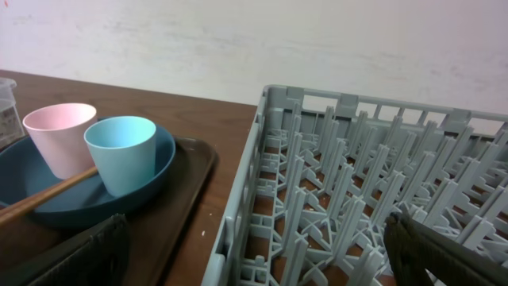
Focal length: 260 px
After giving the photo a quarter turn to the right, is the gripper above or below the chopstick at (x=17, y=210)?
A. below
B. above
Answer:
A
Swinging the camera right or left: which one points it more away from the brown tray at (x=157, y=219)?
A. left
B. right
Answer:
B
